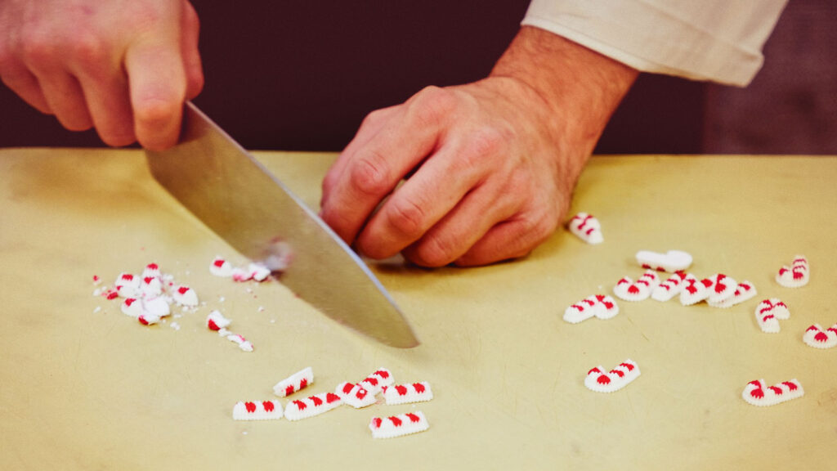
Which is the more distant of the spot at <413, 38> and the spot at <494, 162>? The spot at <413, 38>
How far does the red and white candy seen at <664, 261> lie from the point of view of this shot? 71.1 cm
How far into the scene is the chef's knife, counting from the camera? 69.3 cm
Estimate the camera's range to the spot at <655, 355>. 63.4 cm
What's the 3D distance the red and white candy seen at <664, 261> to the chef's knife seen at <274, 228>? 22.2 cm
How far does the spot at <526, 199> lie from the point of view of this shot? 72.3 cm
